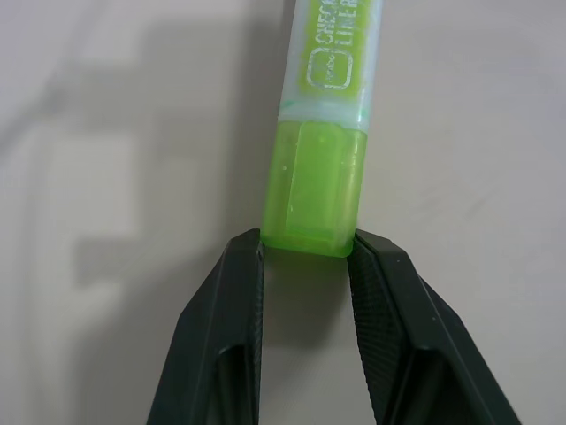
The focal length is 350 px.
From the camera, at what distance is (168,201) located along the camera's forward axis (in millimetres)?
102

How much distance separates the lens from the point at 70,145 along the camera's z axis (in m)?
0.105

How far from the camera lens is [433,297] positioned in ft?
0.219

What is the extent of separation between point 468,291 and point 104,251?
104 millimetres

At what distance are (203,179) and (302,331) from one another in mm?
51

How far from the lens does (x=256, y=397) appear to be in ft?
0.216

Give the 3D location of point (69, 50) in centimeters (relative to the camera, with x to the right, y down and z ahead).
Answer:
(-6.7, -5.3, 10.9)

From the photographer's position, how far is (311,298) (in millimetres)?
96

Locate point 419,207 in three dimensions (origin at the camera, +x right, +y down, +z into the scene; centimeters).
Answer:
(3.9, -0.3, 9.9)

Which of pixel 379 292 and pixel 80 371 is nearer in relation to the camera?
pixel 379 292

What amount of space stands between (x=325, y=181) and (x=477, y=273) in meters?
0.053

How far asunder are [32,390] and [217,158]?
82 millimetres

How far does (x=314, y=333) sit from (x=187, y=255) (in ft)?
0.135

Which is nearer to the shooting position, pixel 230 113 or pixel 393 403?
pixel 393 403

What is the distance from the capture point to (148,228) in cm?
10.1

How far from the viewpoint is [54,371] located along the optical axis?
0.315 feet

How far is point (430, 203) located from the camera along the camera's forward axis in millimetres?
100

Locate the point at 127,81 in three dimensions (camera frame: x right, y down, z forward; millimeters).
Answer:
(-48, -42, 107)

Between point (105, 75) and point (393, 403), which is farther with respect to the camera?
point (105, 75)

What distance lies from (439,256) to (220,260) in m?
0.062

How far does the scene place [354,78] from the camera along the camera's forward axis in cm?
8.3
